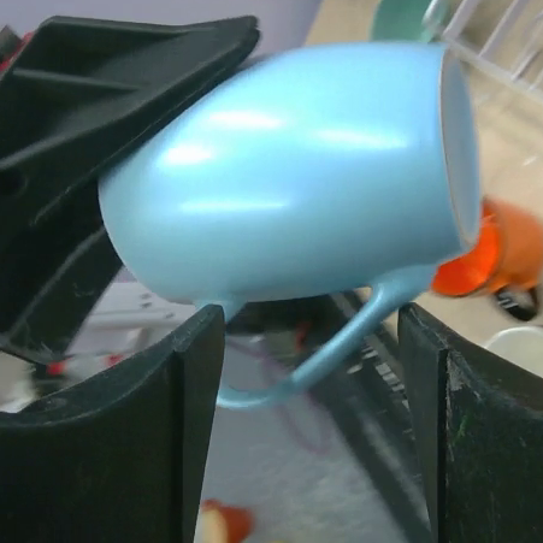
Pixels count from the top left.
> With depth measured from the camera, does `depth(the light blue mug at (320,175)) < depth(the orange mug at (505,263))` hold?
yes
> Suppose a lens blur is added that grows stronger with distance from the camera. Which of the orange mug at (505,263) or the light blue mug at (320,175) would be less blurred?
the light blue mug
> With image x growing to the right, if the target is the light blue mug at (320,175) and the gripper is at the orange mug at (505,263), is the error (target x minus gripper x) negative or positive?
negative
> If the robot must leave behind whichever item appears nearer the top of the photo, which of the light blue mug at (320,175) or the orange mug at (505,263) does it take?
the orange mug
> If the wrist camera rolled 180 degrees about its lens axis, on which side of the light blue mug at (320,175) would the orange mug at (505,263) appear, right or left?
left
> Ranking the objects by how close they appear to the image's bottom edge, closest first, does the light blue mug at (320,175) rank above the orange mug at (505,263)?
no
